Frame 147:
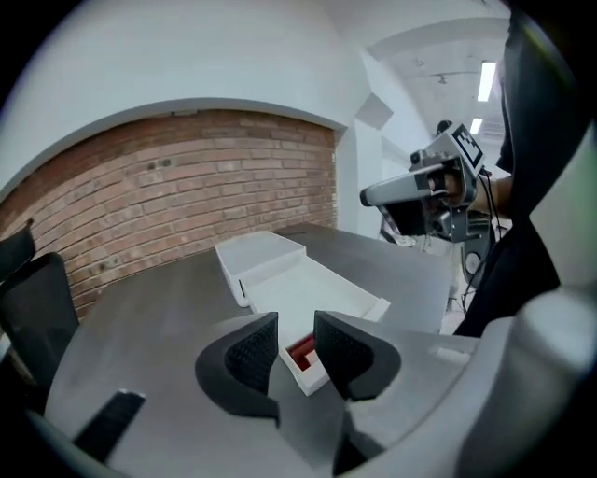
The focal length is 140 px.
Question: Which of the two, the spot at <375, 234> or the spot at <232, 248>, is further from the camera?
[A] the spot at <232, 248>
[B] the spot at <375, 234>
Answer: B

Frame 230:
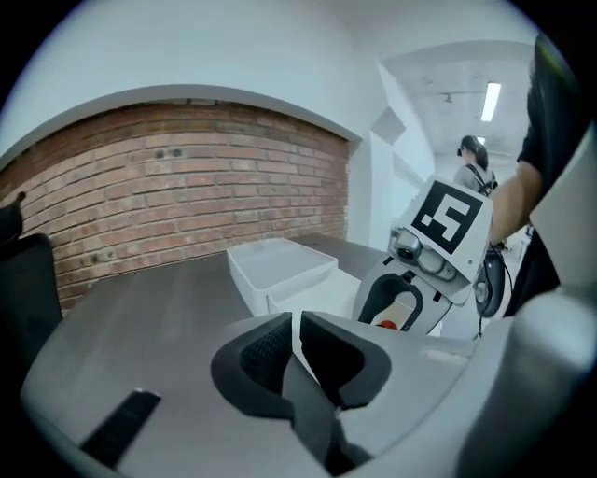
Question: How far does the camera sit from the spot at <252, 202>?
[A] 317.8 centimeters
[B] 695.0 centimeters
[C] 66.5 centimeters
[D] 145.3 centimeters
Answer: C

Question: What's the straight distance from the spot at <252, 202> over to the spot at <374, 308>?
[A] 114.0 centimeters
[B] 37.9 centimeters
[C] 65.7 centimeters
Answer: C

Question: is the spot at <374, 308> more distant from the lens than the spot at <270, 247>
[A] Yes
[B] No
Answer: B

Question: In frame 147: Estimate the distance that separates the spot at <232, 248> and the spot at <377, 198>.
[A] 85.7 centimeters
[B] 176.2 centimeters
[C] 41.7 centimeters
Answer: C

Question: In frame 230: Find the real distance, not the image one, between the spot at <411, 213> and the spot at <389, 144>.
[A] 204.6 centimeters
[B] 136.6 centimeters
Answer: B

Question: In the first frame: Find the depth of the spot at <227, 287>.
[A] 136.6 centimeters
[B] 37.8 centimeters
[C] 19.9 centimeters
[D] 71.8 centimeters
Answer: B

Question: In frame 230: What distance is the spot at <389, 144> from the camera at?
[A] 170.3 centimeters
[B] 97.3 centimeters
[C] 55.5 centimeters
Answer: B

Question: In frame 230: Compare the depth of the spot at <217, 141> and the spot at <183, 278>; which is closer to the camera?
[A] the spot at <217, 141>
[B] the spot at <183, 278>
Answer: B

